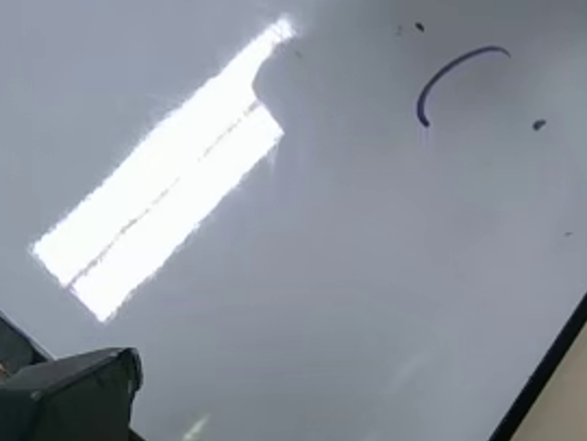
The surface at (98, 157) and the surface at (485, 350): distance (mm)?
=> Approximately 98mm.
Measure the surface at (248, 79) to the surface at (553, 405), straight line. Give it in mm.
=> Approximately 116mm.
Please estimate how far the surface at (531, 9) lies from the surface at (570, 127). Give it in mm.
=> Approximately 34mm.
